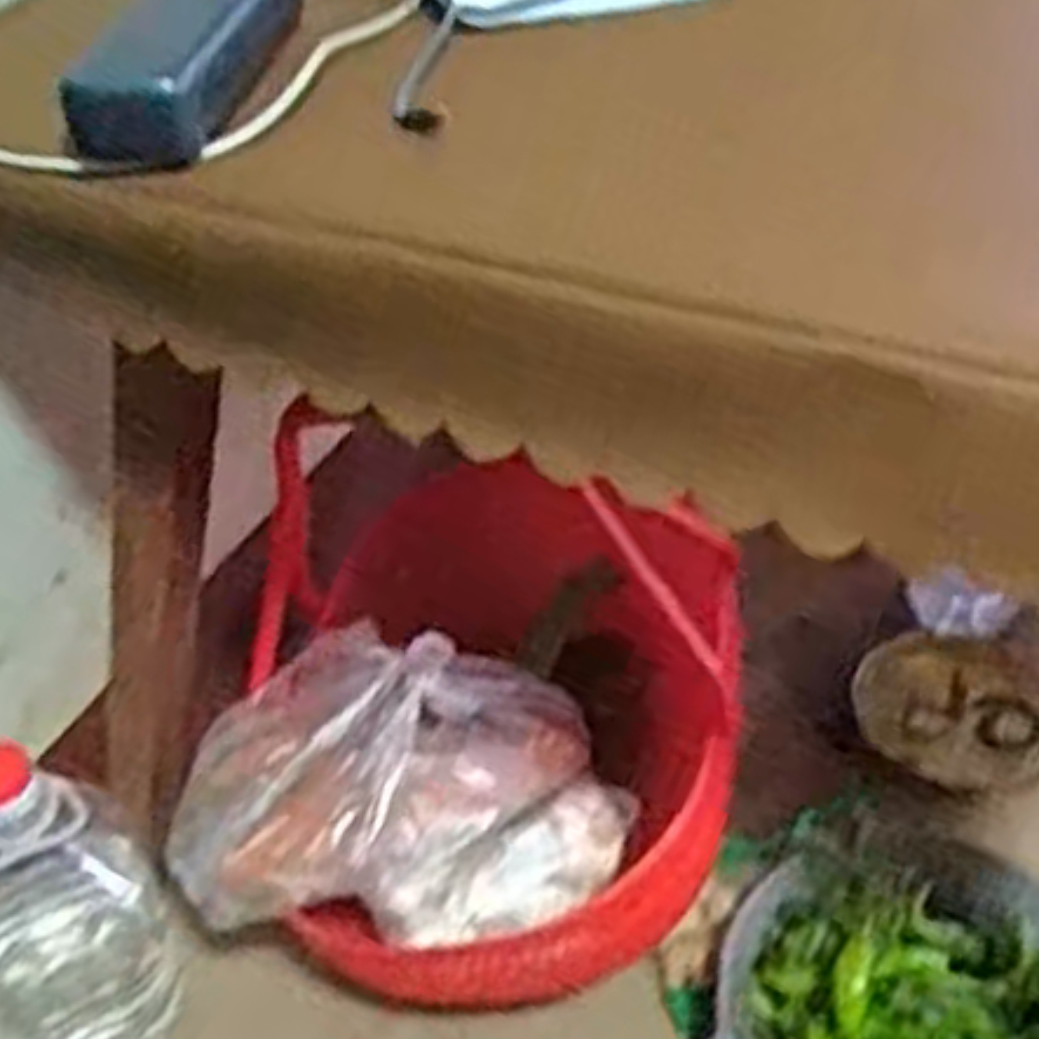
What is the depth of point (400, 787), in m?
0.893
